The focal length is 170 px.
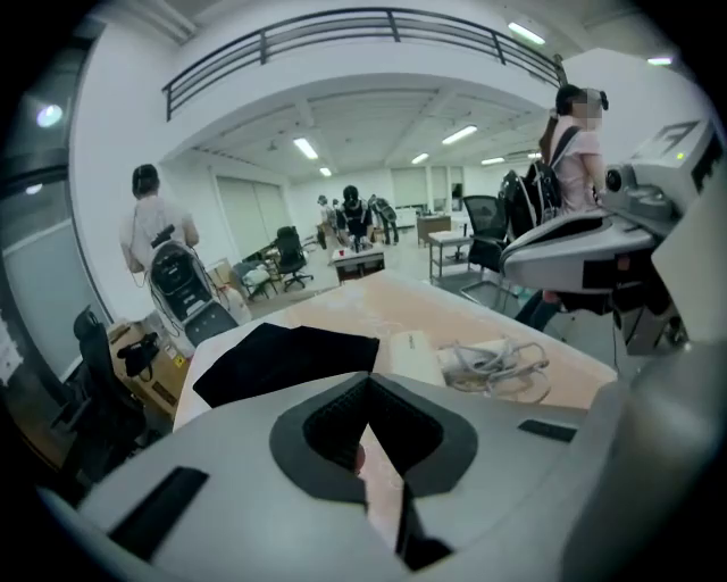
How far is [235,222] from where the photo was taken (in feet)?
9.510

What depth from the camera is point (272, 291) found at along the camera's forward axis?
3176mm

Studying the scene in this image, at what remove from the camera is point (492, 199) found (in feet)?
4.564

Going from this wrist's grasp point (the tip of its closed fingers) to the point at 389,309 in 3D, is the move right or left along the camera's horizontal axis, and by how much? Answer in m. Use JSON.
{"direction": "right", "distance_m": 0.046}

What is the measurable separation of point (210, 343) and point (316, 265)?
4.033 metres

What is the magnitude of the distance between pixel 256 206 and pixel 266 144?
170.6cm

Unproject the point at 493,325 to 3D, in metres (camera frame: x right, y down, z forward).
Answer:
(0.263, 0.078, 0.308)

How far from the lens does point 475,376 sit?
209 millimetres

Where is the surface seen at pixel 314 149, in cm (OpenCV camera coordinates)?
(-103.7, -269.9, 272.3)

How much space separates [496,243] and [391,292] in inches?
45.09

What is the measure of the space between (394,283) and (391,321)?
7.45 inches

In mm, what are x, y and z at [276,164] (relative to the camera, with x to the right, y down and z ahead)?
(-2377, -3251, 3612)

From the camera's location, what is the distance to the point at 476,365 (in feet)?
0.645

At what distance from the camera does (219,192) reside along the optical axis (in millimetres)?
2366

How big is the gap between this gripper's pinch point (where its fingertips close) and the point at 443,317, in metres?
0.300

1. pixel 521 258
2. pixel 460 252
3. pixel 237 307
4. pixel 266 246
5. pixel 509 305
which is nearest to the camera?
pixel 521 258

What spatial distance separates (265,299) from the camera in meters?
2.890

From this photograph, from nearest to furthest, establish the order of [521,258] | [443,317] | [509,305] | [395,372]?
[521,258] < [395,372] < [443,317] < [509,305]

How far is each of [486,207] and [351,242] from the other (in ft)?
4.923

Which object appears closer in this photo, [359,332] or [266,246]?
[359,332]

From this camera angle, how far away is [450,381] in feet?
0.704

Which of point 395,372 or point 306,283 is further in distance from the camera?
point 306,283

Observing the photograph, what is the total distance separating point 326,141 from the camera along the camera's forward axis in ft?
9.919

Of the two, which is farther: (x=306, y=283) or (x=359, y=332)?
(x=306, y=283)

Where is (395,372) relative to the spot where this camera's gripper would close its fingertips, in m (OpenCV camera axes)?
(0.027, 0.052, 0.091)

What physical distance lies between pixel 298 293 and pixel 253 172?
3383mm

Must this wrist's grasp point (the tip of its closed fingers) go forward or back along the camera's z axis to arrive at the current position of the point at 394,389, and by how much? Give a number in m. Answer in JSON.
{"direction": "back", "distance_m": 0.027}
